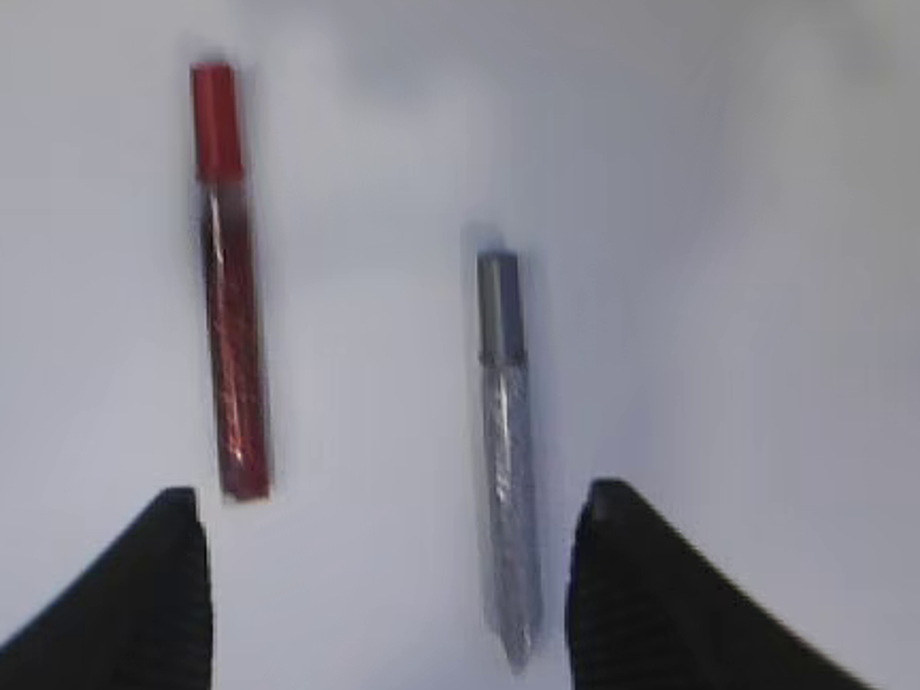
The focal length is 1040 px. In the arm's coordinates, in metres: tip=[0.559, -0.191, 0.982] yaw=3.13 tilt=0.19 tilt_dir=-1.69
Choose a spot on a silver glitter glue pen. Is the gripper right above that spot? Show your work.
Silver glitter glue pen: at (516, 610)
Spot straight below the gripper: (359, 231)
Offset right in the image ≈ 0.046 m
Offset up in the image ≈ -0.111 m
Image right, in the arm's axes = (cos(yaw), sin(yaw)) = (cos(3.13), sin(3.13)) = (-1.000, 0.012)
Image up, in the arm's axes = (-sin(yaw), cos(yaw)) = (-0.012, -1.000)
Move = offset right · image right + offset up · image up = 0.046 · (-1.000, 0.012) + (-0.111) · (-0.012, -1.000) = (-0.045, 0.112) m
Goal = tip + move = (0.559, -0.191) + (-0.045, 0.112) = (0.514, -0.079) m
Length of the move = √((-0.045)² + 0.112²) = 0.121 m
Lined up (within 0.02 m)? 0.121 ≥ 0.02, so no
